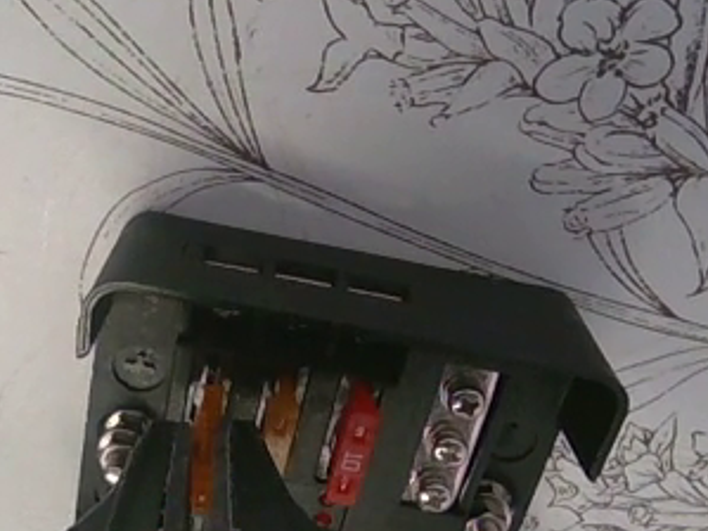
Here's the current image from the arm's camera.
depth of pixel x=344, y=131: 167 mm
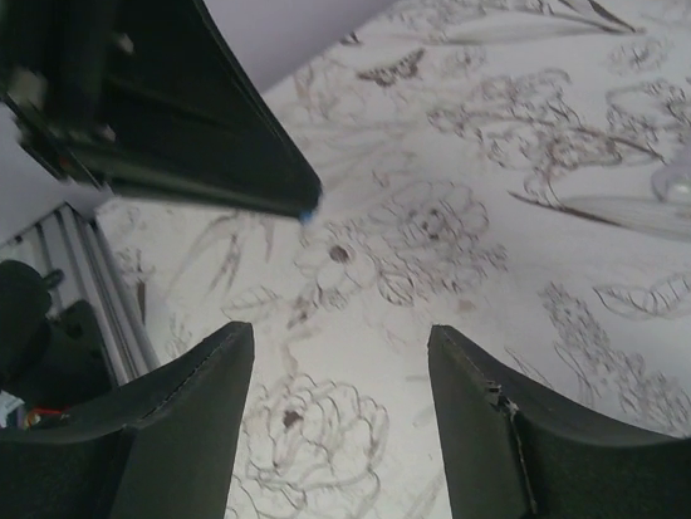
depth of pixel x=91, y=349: 456 mm
